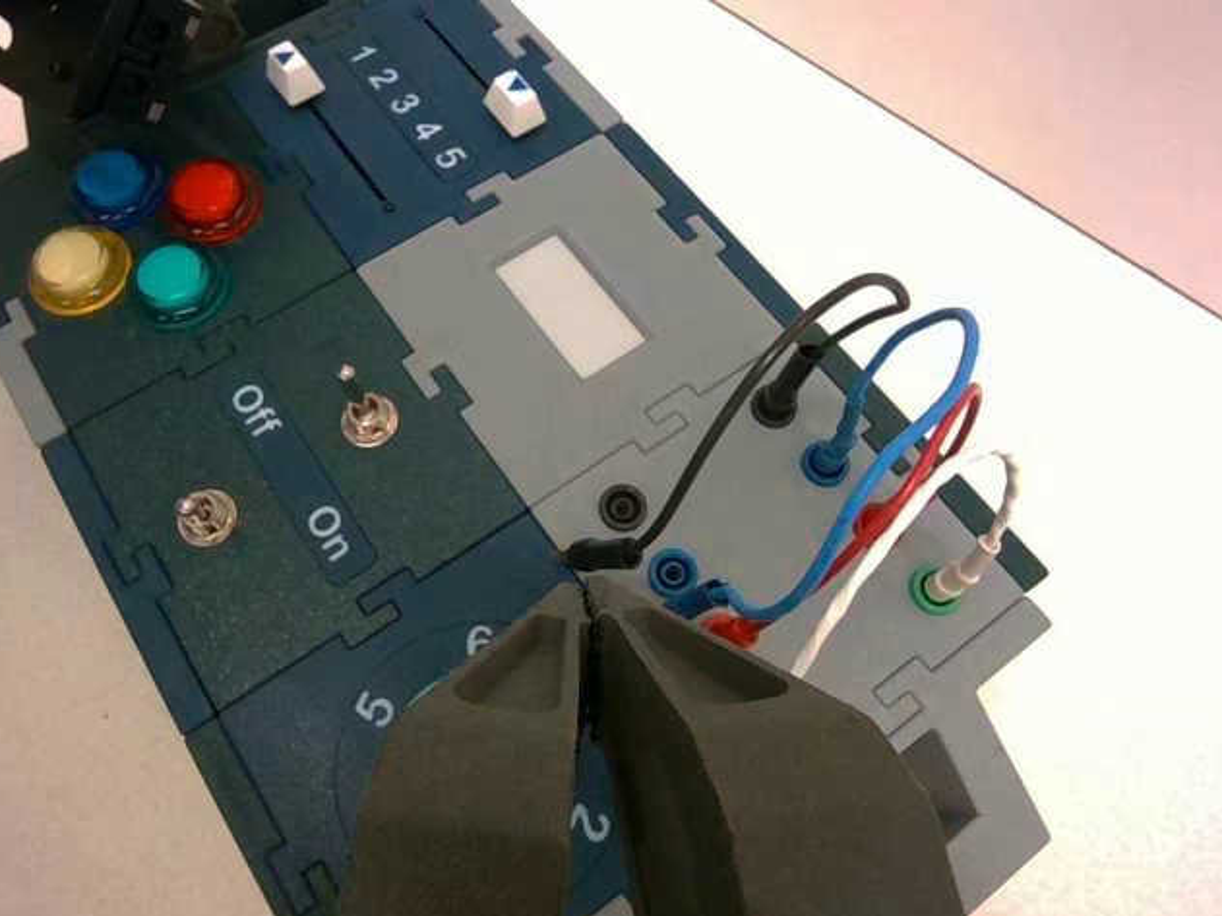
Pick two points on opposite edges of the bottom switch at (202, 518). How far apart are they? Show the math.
Real size ≈ 1.8 cm
Opposite edges: (175, 518), (239, 518)
Size in the image = 239 - 175 = 64 px
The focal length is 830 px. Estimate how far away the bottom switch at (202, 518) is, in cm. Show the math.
Distance = focal length · real size / size in the image = 830 · 1.8 / 64 = 23.3 cm
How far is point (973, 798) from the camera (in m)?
0.204
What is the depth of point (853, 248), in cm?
36.4
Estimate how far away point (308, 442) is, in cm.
24.1
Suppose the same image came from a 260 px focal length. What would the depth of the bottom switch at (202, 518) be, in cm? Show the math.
Distance = focal length · real size / size in the image = 260 · 1.8 / 64 = 7.3 cm
